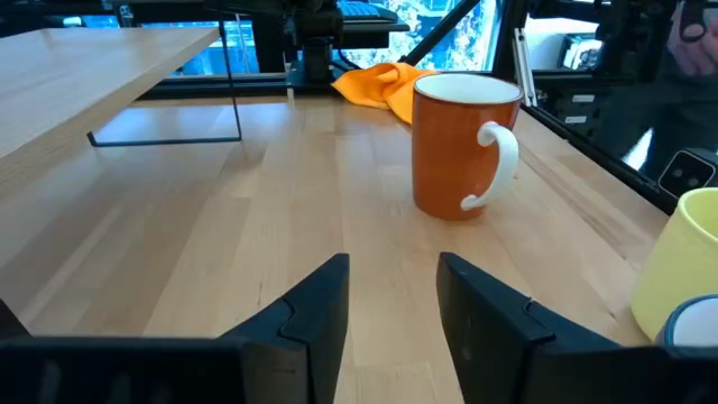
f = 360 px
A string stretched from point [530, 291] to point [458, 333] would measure 220 millimetres.
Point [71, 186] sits 407 millimetres from the camera.
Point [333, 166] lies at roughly 450 millimetres from the camera.
